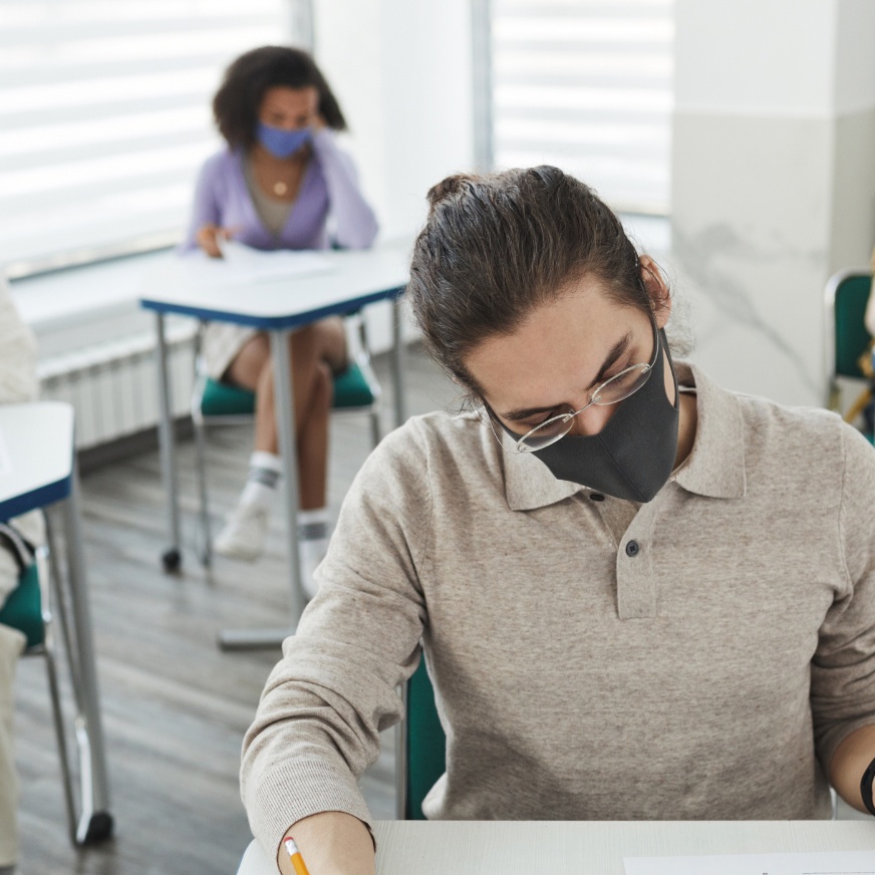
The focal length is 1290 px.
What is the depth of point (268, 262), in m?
3.299
